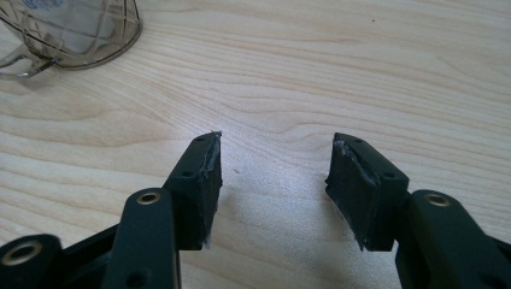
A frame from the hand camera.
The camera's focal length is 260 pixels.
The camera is 10.8 cm above the work surface.
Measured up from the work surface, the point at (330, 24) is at 0.0 cm.
